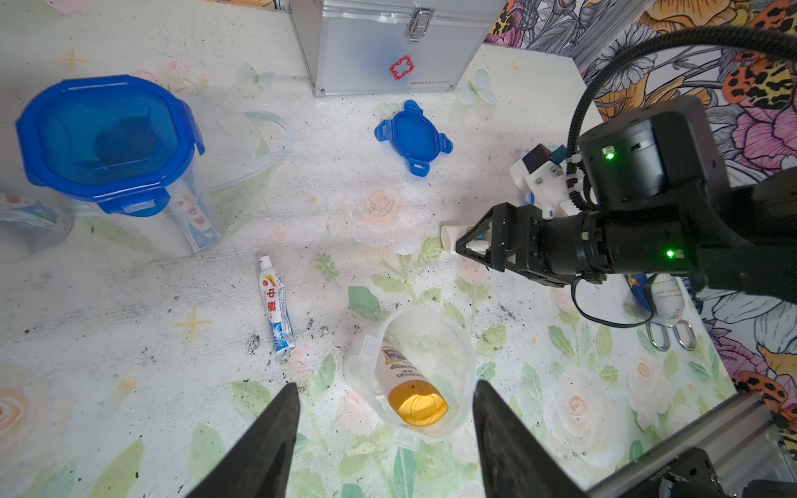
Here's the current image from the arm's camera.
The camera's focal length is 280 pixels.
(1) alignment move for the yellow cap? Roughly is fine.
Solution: right: 2 centimetres, then down: 10 centimetres
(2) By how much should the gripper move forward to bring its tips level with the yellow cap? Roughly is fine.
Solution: 7 centimetres
